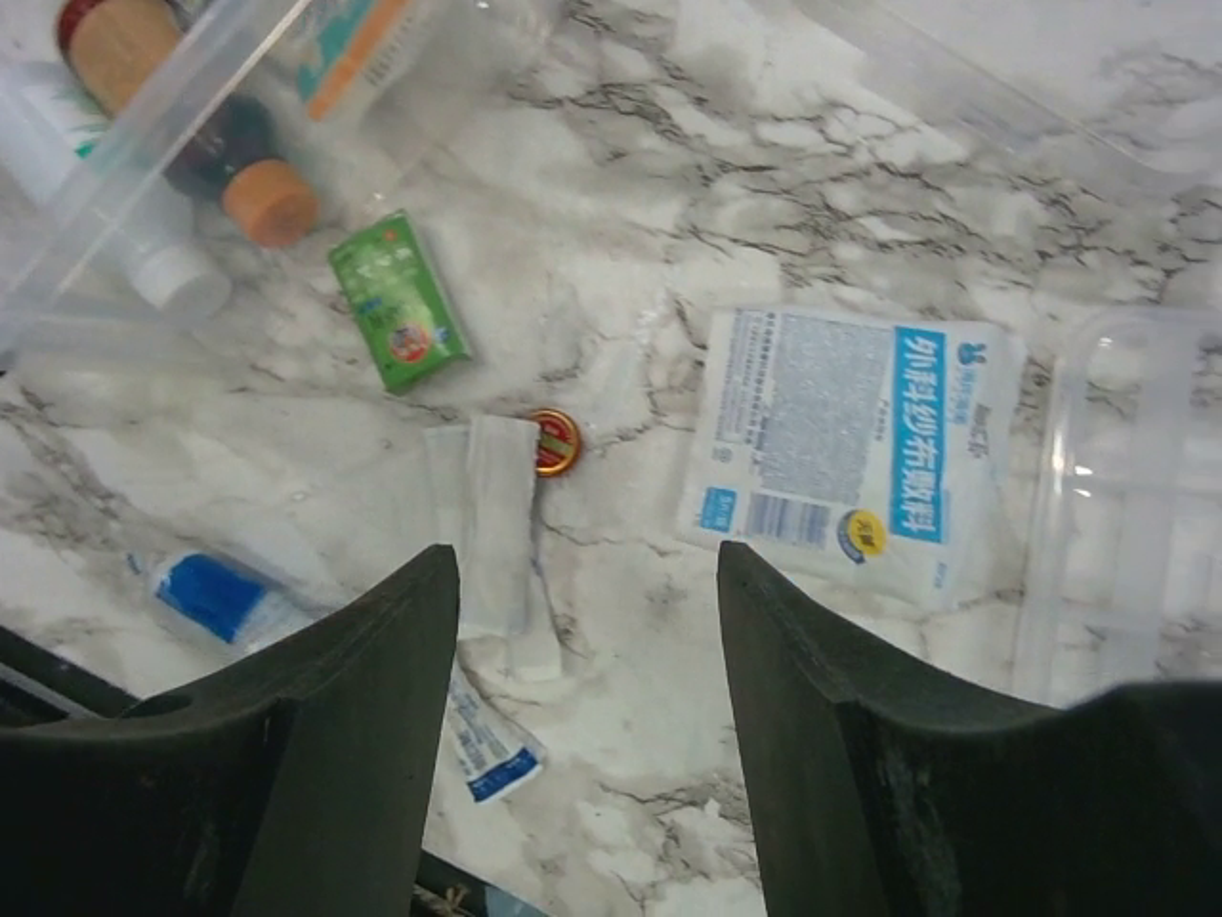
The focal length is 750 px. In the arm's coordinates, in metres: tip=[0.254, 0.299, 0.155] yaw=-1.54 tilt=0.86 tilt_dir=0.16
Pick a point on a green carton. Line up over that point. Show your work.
Green carton: at (388, 281)
Going straight down, the gripper lands at: (655, 507)
Offset right in the picture ≈ -0.094 m
Offset up in the picture ≈ 0.085 m
Picture right, in the arm's axes = (cos(yaw), sin(yaw)) = (cos(-1.54), sin(-1.54)) = (0.031, -1.000)
Picture up, in the arm's axes = (-sin(yaw), cos(yaw)) = (1.000, 0.031)
Move = offset right × picture right + offset up × picture up = -0.094 × (0.031, -1.000) + 0.085 × (1.000, 0.031) = (0.082, 0.097) m
New position = tip + move = (0.254, 0.299) + (0.082, 0.097) = (0.336, 0.396) m
Distance to move = √(0.082² + 0.097²) = 0.127 m
Lined up before the move (within 0.02 m)? 0.127 ≥ 0.02, so no
